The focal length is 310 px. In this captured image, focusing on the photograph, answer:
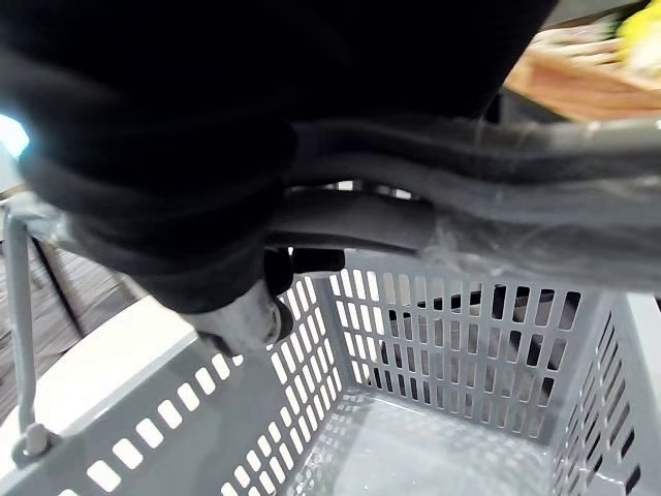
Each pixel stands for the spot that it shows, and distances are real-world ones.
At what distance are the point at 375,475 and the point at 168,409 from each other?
0.203 meters

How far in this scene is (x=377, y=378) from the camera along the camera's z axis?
1.146 feet

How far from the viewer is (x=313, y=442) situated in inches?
12.79

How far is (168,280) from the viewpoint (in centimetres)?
6.8

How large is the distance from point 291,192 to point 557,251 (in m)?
0.059

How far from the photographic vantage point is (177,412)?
203mm

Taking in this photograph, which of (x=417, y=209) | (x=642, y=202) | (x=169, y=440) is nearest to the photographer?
(x=642, y=202)

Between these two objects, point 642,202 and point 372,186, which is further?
point 372,186

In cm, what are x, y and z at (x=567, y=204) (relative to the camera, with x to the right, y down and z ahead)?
(4.5, -1.0, 5.7)

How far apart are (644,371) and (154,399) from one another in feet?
0.838

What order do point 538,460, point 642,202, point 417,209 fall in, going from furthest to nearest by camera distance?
point 538,460 > point 417,209 > point 642,202

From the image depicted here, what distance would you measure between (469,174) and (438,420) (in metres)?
0.324

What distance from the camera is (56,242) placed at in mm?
88

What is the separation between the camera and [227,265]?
0.226 feet

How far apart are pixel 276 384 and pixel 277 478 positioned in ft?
0.296

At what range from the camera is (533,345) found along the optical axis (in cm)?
26.3

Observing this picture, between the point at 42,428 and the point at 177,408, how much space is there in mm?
69

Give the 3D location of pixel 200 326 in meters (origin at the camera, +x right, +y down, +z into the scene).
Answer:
(-0.033, 0.018, 0.086)

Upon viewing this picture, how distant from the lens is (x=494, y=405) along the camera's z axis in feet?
0.939

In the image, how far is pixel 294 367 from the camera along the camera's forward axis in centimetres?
29.6

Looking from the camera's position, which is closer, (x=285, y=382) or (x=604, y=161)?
(x=604, y=161)

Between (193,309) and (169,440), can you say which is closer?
(193,309)

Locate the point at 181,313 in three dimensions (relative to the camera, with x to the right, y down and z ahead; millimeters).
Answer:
(-36, 14, 81)
